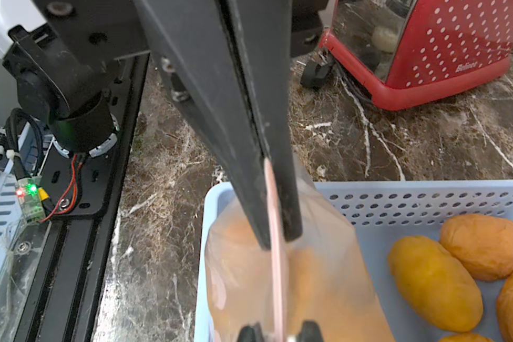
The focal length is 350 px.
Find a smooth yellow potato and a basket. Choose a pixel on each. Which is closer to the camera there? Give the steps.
Smooth yellow potato: at (436, 285), depth: about 30.2 cm
Basket: at (391, 211), depth: about 35.9 cm
Depths: 30.2 < 35.9
Closer: smooth yellow potato
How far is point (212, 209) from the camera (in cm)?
29.6
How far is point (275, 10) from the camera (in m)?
0.10
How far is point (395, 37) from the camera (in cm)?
43.6
